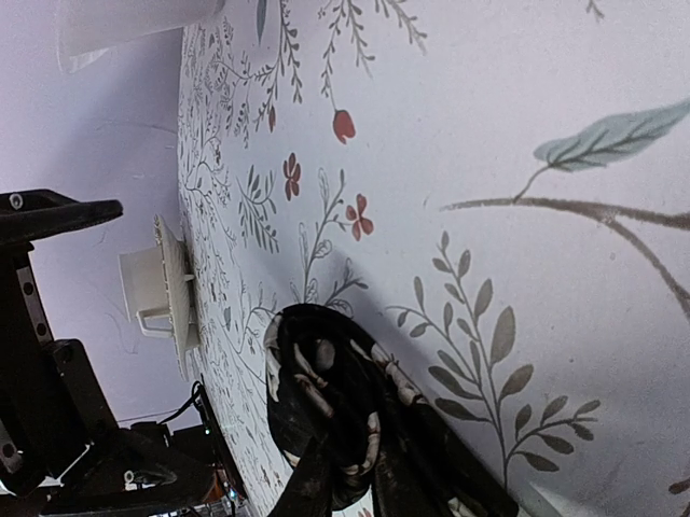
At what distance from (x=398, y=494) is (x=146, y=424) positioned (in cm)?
50.7

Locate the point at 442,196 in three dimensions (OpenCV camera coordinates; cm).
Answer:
(1.9, -1.2, 7.1)

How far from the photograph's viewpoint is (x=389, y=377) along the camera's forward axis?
0.089 meters

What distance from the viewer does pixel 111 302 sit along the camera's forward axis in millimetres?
539

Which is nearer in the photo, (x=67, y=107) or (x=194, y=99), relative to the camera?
(x=194, y=99)

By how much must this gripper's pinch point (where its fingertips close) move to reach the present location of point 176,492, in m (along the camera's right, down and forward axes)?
(-0.063, 0.033, 0.010)

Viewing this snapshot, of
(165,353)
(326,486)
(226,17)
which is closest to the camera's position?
(326,486)

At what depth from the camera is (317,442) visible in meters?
0.078

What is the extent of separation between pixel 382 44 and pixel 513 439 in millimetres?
92

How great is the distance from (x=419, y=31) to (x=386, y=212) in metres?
0.043

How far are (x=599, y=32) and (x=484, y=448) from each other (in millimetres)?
79

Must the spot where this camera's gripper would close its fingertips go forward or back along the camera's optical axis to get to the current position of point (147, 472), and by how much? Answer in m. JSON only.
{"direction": "forward", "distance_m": 0.039}

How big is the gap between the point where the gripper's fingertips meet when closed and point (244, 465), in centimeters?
32.0

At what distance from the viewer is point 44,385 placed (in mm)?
121

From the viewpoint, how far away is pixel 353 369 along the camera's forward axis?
0.090m

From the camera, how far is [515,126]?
2.12 inches

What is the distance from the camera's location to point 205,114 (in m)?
0.267

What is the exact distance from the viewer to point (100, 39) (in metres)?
0.162

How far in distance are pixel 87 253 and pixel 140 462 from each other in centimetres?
49.0

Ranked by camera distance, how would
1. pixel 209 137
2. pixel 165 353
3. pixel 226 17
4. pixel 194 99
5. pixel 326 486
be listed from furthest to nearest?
pixel 165 353 > pixel 194 99 > pixel 209 137 > pixel 226 17 > pixel 326 486

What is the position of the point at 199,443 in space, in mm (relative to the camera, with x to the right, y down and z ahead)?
(-208, 266, 448)

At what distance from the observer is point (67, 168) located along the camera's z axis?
0.425 m

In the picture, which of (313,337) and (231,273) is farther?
(231,273)

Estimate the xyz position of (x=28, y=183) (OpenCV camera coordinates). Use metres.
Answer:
(-0.475, -0.108, 0.398)

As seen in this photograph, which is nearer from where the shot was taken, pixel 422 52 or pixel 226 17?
pixel 422 52

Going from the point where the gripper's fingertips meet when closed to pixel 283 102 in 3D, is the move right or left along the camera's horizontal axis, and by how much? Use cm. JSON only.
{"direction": "left", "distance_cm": 2.6}
